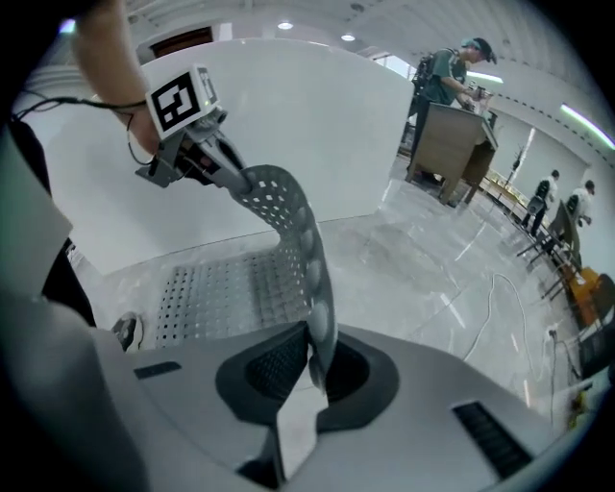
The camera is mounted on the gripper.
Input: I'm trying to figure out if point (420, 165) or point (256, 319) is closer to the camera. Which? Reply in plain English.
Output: It looks like point (256, 319) is nearer.
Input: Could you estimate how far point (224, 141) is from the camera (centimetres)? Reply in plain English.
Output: Around 18.5 cm.
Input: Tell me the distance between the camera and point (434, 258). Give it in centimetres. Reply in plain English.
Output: Estimated at 47.6 cm.
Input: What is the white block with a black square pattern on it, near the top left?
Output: A visual tracking marker
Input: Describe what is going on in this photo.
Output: A gripper close to the camera holds one end of a grey, flexible sheet full of holes, while another gripper with a black and white marker holds it further along. Part of the sheet lies flat beyond a grey surface. In the background, people are standing at desks and tables in a bright room with a shiny floor.
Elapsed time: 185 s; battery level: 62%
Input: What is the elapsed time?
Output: 185 s
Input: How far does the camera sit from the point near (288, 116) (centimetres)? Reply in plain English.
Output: Maybe 29.3 cm.
